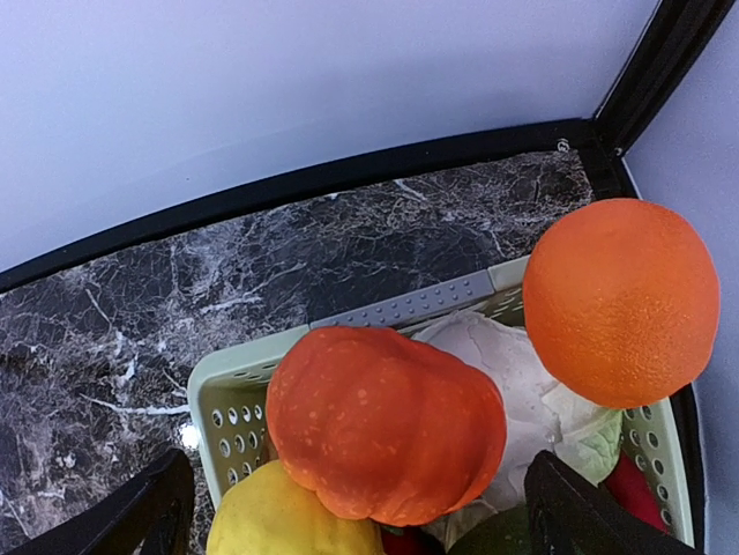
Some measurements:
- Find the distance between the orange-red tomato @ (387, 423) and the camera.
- About 0.098m
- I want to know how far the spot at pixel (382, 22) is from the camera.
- About 0.180m
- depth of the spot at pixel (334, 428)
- About 0.101m
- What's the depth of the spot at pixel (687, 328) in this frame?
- About 0.087m
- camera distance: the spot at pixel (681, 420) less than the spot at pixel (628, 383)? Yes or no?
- No
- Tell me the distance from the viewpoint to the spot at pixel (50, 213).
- About 0.261m
